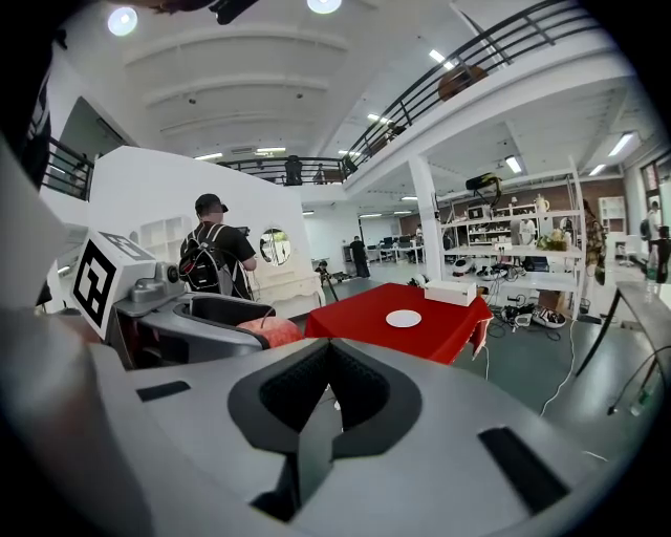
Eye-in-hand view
Check whether the camera can see a white plate. yes
